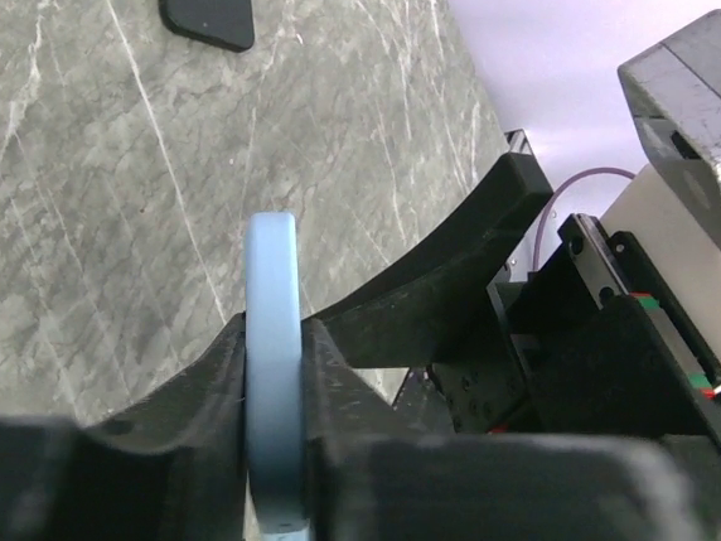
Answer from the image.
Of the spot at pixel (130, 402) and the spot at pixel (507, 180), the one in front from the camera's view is the spot at pixel (507, 180).
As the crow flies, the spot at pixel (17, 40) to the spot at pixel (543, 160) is 66 cm.
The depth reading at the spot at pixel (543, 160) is 77 cm.
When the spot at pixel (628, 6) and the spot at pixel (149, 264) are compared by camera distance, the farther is the spot at pixel (628, 6).
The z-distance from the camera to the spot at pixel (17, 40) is 25 cm.
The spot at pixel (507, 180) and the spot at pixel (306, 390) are 11 cm apart.
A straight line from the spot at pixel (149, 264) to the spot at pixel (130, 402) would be 8 cm long.
